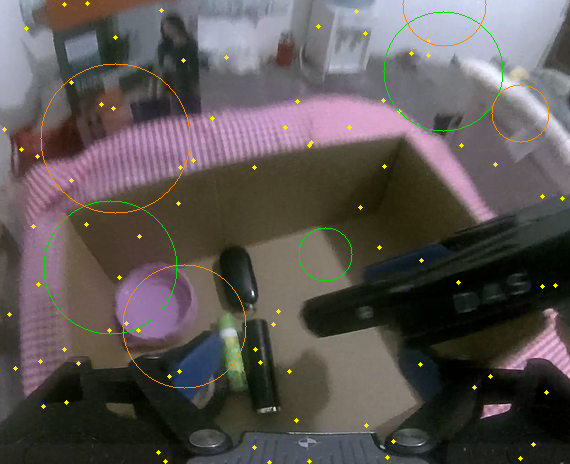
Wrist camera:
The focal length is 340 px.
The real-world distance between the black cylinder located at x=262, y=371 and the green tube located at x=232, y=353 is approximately 3 centimetres.
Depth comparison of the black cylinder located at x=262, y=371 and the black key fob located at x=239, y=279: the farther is the black key fob.
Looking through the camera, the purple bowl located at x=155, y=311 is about 27 centimetres away.
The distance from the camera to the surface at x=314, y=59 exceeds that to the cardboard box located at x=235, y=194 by 129 centimetres.
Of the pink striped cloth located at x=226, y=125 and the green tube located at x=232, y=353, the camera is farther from the pink striped cloth.
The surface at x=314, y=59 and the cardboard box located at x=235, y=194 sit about 154 centimetres from each other.
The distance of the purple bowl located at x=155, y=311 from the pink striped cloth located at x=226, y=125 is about 25 centimetres.
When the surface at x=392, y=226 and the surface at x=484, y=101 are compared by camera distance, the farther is the surface at x=484, y=101.
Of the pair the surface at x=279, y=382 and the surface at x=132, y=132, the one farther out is the surface at x=132, y=132.
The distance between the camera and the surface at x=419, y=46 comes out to 172 centimetres.
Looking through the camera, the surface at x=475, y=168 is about 69 centimetres away.
